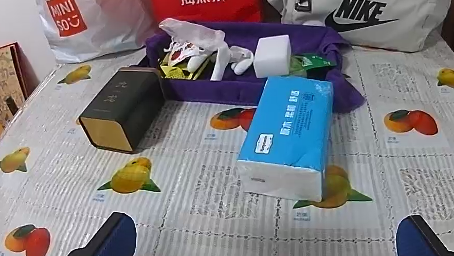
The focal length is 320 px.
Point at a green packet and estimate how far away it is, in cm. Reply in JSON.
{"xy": [312, 62], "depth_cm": 47.8}
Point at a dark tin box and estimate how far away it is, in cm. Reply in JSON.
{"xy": [122, 111], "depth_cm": 38.3}
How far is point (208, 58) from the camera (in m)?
0.529
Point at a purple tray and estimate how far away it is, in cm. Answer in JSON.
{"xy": [209, 88], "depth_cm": 46.7}
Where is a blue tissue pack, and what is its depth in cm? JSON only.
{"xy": [289, 132], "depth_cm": 34.1}
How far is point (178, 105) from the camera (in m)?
0.484
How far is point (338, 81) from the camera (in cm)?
44.7
